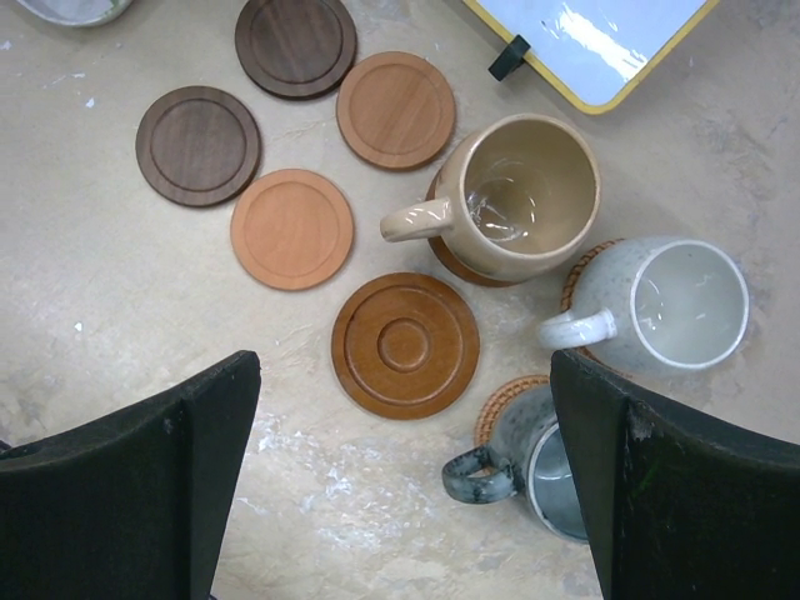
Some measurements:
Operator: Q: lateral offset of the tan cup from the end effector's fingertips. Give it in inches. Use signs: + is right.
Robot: 3.2
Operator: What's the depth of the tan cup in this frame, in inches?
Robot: 14.6
